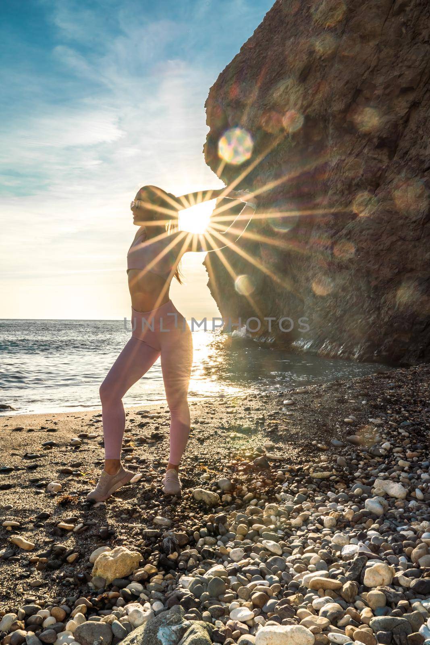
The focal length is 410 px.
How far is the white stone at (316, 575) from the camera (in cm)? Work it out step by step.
Edges: (302, 584), (328, 571)
Actual size ≈ 16.0 cm
Apparent size = √((328 - 302)² + (584 - 571)²) = 29 px
Distance from the camera = focal length · actual size / apparent size = 410 · 16.0 / 29 = 226.2 cm
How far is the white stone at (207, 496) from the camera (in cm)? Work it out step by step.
Edges: (192, 492), (219, 502)
Actual size ≈ 23.8 cm
Apparent size = √((219 - 192)² + (502 - 492)²) = 29 px
Distance from the camera = focal length · actual size / apparent size = 410 · 23.8 / 29 = 336.5 cm
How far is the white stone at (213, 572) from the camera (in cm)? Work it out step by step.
Edges: (202, 575), (227, 573)
Actual size ≈ 14.4 cm
Apparent size = √((227 - 202)² + (575 - 573)²) = 25 px
Distance from the camera = focal length · actual size / apparent size = 410 · 14.4 / 25 = 236.2 cm
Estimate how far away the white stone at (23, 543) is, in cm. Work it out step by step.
Edges: (10, 536), (33, 549)
Actual size ≈ 17.0 cm
Apparent size = √((33 - 10)² + (549 - 536)²) = 26 px
Distance from the camera = focal length · actual size / apparent size = 410 · 17.0 / 26 = 268.1 cm
